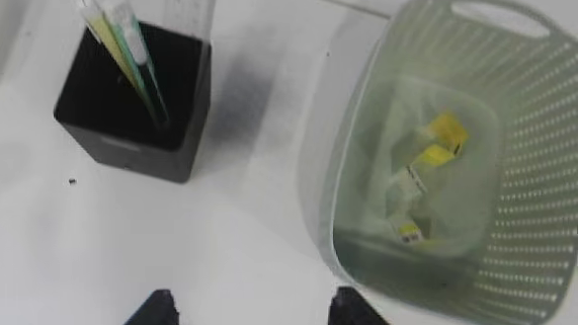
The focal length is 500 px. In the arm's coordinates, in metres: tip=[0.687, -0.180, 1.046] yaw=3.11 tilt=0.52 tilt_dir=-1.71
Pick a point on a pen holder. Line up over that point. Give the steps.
Pen holder: at (131, 107)
Where the gripper would land: (223, 263)
Offset right in the picture ≈ -0.056 m
Offset up in the picture ≈ 0.094 m
Picture right, in the arm's axes = (cos(yaw), sin(yaw)) = (cos(3.11), sin(3.11)) = (-1.000, 0.032)
Picture up, in the arm's axes = (-sin(yaw), cos(yaw)) = (-0.032, -1.000)
Move = offset right × picture right + offset up × picture up = -0.056 × (-1.000, 0.032) + 0.094 × (-0.032, -1.000) = (0.053, -0.096) m
New position = tip + move = (0.687, -0.180) + (0.053, -0.096) = (0.740, -0.276) m
Length of the move = √(0.053² + (-0.096)²) = 0.110 m
Lined up before the move (within 0.02 m)? 0.110 ≥ 0.02, so no
